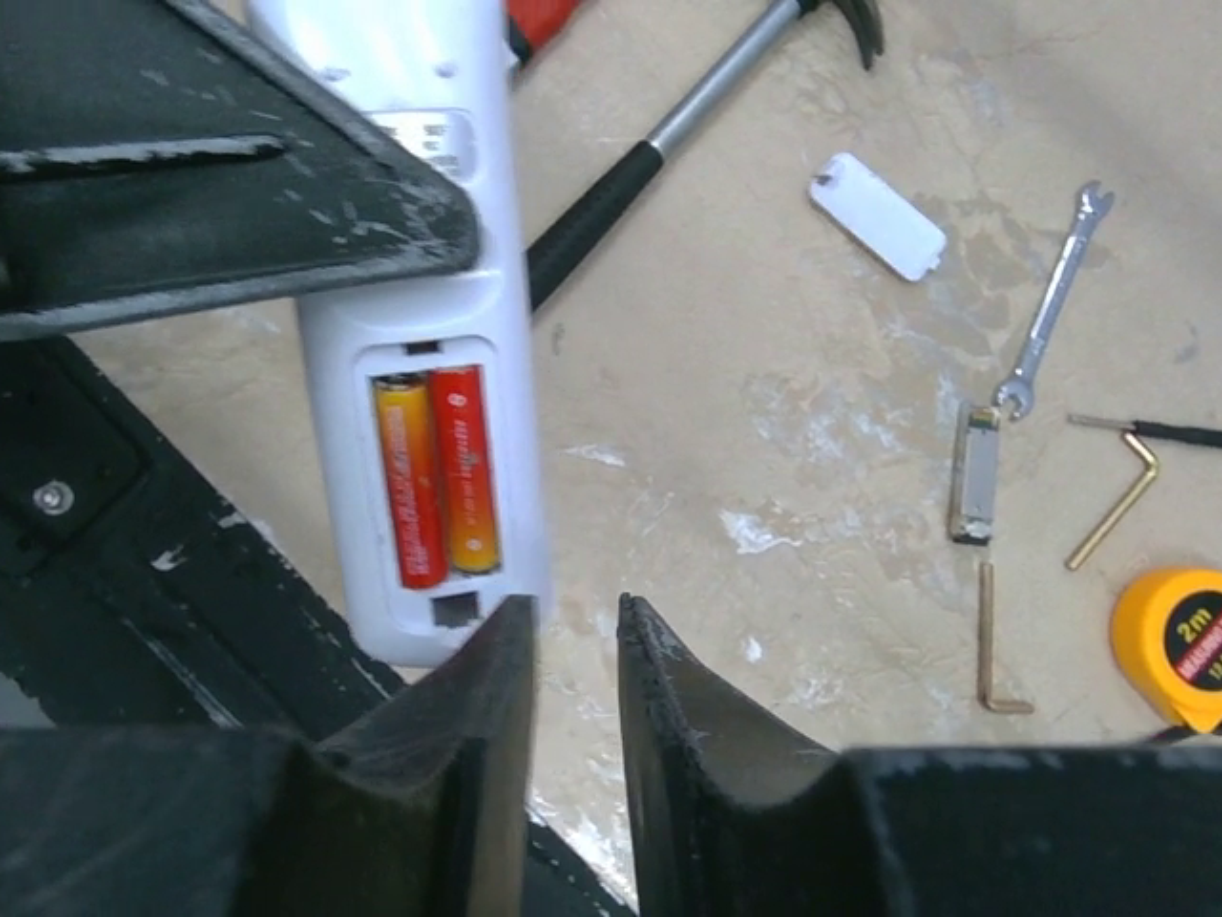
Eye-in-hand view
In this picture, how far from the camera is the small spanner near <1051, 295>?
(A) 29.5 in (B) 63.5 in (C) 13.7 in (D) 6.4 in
(C)
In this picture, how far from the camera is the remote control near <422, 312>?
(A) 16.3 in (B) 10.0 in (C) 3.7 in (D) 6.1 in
(D)
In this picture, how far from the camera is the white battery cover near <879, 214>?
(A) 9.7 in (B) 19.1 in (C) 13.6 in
(C)
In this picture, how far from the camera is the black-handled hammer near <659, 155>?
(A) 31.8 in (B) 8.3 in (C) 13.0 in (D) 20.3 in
(C)
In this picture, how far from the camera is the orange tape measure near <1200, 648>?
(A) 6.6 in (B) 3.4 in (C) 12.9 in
(C)
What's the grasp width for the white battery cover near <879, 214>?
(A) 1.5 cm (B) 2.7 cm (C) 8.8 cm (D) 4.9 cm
(B)
